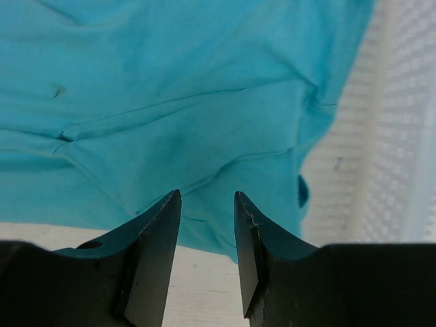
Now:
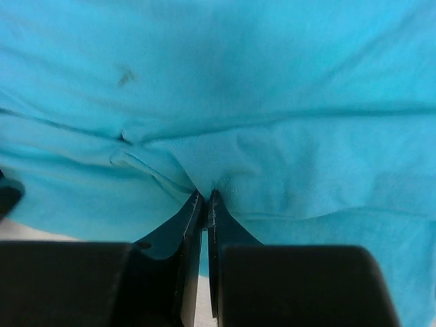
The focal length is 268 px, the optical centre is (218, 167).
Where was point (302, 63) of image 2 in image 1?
[179, 64]
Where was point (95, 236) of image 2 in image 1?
[53, 218]
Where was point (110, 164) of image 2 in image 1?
[56, 158]
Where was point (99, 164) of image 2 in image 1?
[48, 160]
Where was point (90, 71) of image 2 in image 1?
[33, 91]
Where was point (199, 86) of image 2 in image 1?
[113, 90]
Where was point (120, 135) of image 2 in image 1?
[60, 135]
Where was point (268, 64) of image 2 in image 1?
[157, 68]
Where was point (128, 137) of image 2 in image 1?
[68, 135]
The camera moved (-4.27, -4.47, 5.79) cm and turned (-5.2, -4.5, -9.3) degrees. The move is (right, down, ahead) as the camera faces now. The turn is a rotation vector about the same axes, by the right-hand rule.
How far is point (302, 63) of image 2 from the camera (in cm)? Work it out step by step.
Match in image 1: (179, 64)
Lens distortion: small
Corrected for the turn = (179, 64) rotated by (5.2, 4.5, 9.3) degrees = (219, 32)
Shift in x = 219 - 302 = -83 px
Pixels from centre = 219 - 218 = 1 px
Depth = (focal length * move right - pixels from centre * move ahead) / shift = (268 * (-4.27) - 1 * 5.79) / (-83) = (-1144.36 - 5.79) / (-83) = -1150.15 / (-83) = 13.9 cm
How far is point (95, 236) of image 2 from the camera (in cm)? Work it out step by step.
Match in image 1: (53, 218)
Lens distortion: small
Corrected for the turn = (53, 218) rotated by (5.2, 4.5, 9.3) degrees = (78, 167)
Shift in y = 167 - 236 = -69 px
Pixels from centre = 167 - 167 = 0 px
Depth = (focal length * move down - pixels from centre * move ahead) / shift = (268 * (-4.47) - 0 * 5.79) / (-69) = (-1197.96 - 0) / (-69) = -1197.96 / (-69) = 17.4 cm
